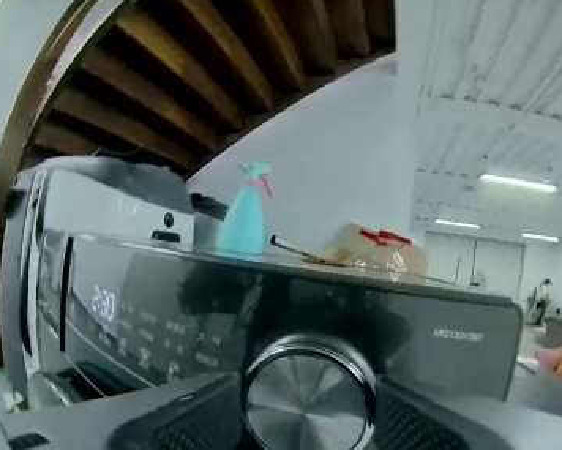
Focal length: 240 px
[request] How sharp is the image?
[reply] It is somewhat soft and grainy, with curved wide-angle distortion.
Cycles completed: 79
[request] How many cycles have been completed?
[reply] 79 cycles
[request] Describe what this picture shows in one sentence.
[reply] A gripper's camera looks at the dark front panel of an appliance with a round knob, with a spray bottle and a clear plastic bag on top and the underside of a wooden staircase above.
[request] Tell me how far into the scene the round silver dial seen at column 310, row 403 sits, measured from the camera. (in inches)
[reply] 3.1 in
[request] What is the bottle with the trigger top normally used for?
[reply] It is used for spraying liquid, such as water or cleaner.
